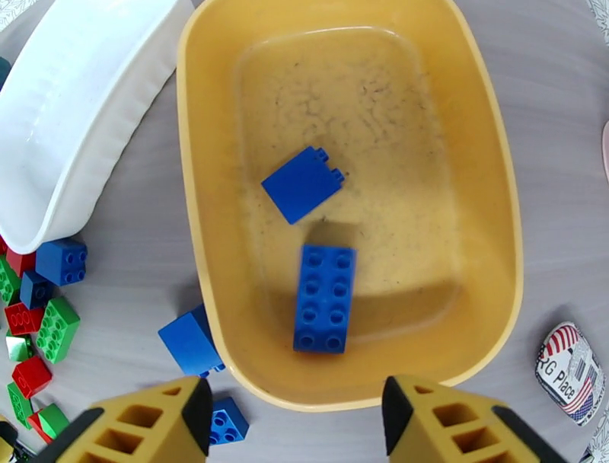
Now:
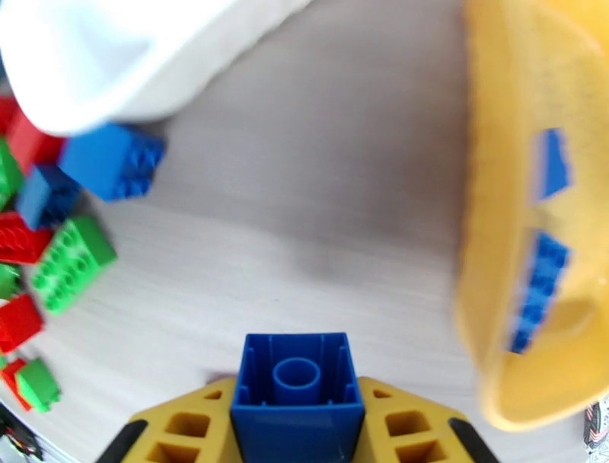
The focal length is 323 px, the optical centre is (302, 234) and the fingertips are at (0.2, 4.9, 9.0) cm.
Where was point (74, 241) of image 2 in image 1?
[53, 312]
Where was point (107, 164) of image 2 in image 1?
[55, 265]
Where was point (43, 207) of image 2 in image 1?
[32, 296]
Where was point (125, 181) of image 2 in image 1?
[67, 274]
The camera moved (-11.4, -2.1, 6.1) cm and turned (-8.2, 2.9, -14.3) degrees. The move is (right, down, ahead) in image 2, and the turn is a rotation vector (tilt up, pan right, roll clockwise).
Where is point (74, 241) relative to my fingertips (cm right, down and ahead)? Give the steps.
In image 1: (53, 312)
Lens distortion: too large to triangulate
Estimated depth ≈ 13.5 cm
Right of the camera ≈ -11.9 cm
Down from the camera ≈ 0.3 cm
From the fingertips = (right, down, depth) - fingertips = (-11.9, 0.3, 13.5) - (0.2, 4.9, 9.0) = (-12.1, -4.6, 4.5) cm
If I closed now, would that point be between the fingertips? no
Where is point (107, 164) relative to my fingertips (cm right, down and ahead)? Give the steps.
In image 1: (55, 265)
Lens distortion: too large to triangulate
Estimated depth ≈ 11.4 cm
Right of the camera ≈ -8.3 cm
Down from the camera ≈ -3.0 cm
From the fingertips = (right, down, depth) - fingertips = (-8.3, -3.0, 11.4) - (0.2, 4.9, 9.0) = (-8.5, -7.9, 2.4) cm
If I closed now, would that point be between the fingertips? no
